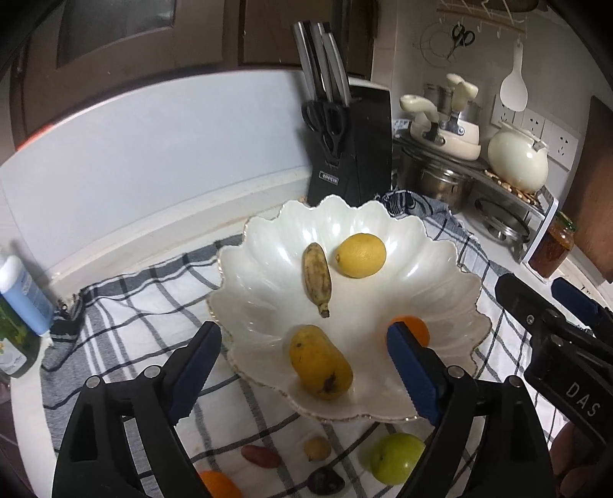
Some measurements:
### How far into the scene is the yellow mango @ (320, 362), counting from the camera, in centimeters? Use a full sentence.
Seen from the camera, the yellow mango @ (320, 362) lies at a depth of 17.0 centimeters.

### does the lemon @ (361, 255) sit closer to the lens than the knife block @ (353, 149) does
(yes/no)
yes

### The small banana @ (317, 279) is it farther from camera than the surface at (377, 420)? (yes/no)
yes

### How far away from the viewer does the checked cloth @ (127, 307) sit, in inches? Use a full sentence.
The checked cloth @ (127, 307) has a depth from the camera of 9.5 inches.

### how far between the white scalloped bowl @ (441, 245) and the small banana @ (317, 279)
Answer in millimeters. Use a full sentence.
Measured point to point, the white scalloped bowl @ (441, 245) and the small banana @ (317, 279) are 169 millimeters apart.

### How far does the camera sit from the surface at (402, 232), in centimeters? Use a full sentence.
The range from the camera to the surface at (402, 232) is 30.7 centimeters.

